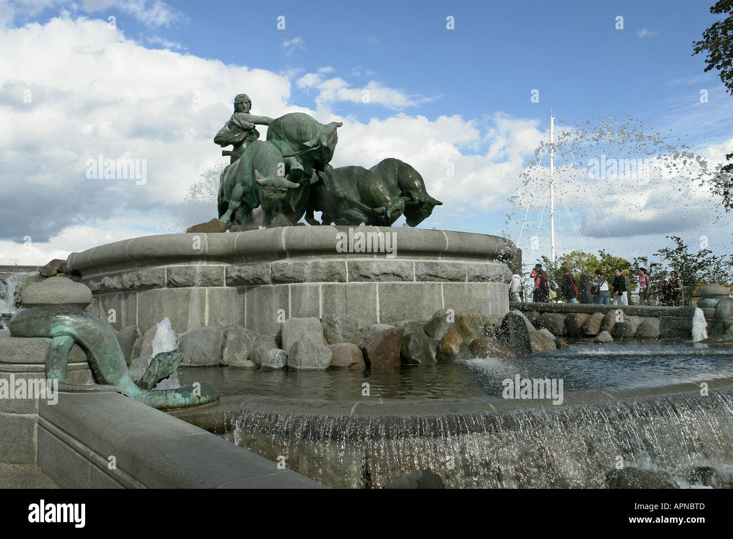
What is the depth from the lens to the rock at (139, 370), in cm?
588.7
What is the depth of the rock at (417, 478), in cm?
269.1
